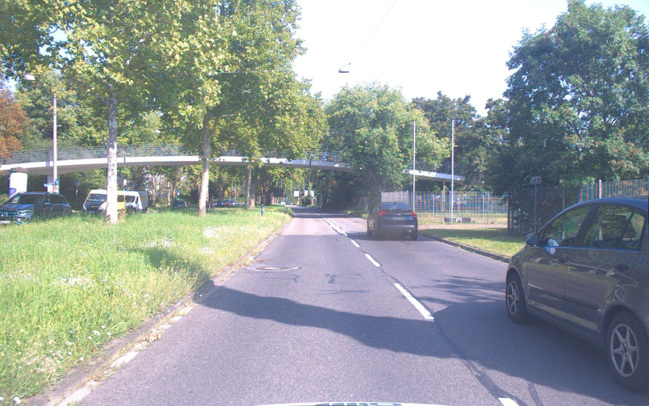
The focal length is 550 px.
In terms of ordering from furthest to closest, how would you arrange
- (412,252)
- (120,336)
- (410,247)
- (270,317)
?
(410,247) → (412,252) → (270,317) → (120,336)

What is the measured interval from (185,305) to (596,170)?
53.5 ft

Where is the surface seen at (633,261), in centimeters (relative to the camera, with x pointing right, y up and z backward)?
(255, -50, -460)

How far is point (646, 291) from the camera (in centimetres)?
433

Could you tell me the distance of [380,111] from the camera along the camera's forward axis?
2037 inches

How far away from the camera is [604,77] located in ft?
63.2

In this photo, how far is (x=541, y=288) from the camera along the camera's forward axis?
6.41 meters

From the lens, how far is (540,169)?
23.3 meters

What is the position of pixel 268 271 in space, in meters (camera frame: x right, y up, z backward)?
(-1.34, -1.48, -11.83)

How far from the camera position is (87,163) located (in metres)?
56.3

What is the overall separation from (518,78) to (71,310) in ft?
58.3

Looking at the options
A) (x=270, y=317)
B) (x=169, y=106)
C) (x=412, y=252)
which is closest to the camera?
(x=270, y=317)

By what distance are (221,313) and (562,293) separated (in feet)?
13.9

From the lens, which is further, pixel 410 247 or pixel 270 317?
pixel 410 247

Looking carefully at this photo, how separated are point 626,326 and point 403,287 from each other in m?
5.26

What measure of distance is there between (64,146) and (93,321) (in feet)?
208

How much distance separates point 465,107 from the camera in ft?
209

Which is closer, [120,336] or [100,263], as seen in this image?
[120,336]

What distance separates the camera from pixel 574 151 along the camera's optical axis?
72.0 ft

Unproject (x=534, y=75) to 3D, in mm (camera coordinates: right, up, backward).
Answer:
(7236, 4158, -19246)

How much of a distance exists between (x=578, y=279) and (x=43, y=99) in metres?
73.4

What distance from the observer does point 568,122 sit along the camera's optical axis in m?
18.8
